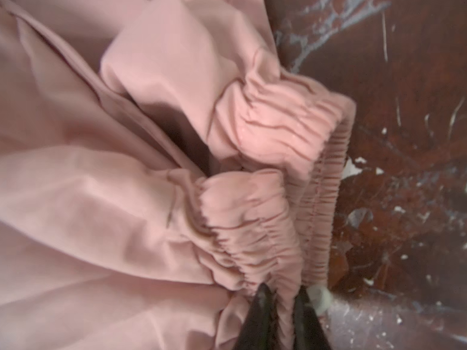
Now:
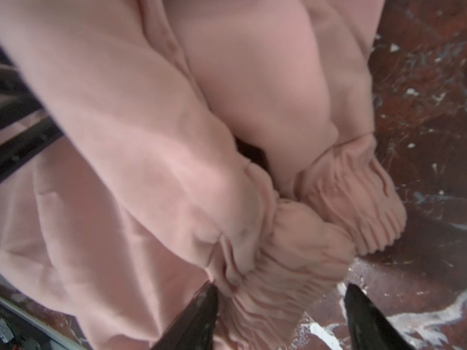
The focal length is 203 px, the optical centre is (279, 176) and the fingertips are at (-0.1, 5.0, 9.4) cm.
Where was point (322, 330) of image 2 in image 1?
out of view
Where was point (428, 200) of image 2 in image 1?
[426, 310]
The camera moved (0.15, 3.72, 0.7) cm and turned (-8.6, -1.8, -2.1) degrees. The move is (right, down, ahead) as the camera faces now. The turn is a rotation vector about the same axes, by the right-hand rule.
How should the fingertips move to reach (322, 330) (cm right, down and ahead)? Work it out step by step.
Same point in image 1: out of view, so can't triangulate
Estimated depth ~ 13.2 cm
Right of the camera ~ 2.8 cm
Down from the camera ~ 9.4 cm
From the fingertips = (right, down, depth) - fingertips = (2.8, 9.4, 13.2) - (-0.1, 5.0, 9.4) = (2.9, 4.4, 3.8) cm
Would closing now pinch that exact spot? no
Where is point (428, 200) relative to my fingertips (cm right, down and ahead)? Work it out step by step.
Same point in image 1: (426, 310)
Lens distortion: small
Without the rotation = (426, 310) rotated by (8.6, 1.8, 2.1) degrees = (419, 277)
Parallax in y = 277 - 200 = 77 px
Pixels from centre = 277 - 176 = 101 px
Depth = (focal length * move down - pixels from centre * move ahead) / parallax = (203 * 3.72 - 101 * 0.7) / 77 = (755.16 - 70.7) / 77 = 684.46 / 77 = 8.9 cm
Right of the camera = (x - centre x) * depth / focal length = (428 - 279) * 8.9 / 203 = 6.5 cm
Down from the camera = (y - centre y) * depth / focal length = (200 - 176) * 8.9 / 203 = 1.1 cm
From the fingertips = (right, down, depth) - fingertips = (6.5, 1.1, 8.9) - (-0.1, 5.0, 9.4) = (6.6, -3.9, -0.5) cm
Would closing now pinch that exact spot? no
